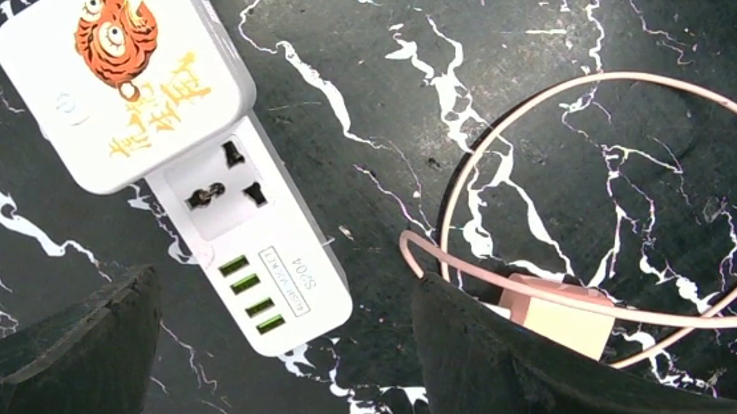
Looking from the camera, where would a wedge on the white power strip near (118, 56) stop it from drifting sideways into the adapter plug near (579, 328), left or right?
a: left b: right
b
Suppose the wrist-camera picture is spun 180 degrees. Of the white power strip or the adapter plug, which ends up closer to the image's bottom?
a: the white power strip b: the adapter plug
a
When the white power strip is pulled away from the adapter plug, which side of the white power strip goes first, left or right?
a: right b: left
b
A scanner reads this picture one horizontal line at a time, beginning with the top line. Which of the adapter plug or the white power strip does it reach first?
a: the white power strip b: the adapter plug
a
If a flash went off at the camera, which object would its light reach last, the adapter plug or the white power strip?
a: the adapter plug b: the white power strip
a
